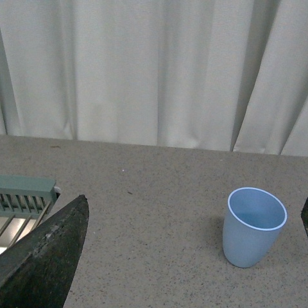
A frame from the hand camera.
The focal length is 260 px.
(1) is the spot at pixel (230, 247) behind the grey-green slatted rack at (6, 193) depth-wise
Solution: No
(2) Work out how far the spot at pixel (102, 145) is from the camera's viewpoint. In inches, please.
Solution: 26.0 inches
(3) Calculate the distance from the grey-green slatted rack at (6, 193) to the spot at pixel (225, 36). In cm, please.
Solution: 51.3 centimeters
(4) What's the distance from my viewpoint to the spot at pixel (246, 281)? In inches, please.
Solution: 14.2 inches
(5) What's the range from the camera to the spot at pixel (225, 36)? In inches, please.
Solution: 19.7 inches
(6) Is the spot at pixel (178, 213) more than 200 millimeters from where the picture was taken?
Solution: Yes
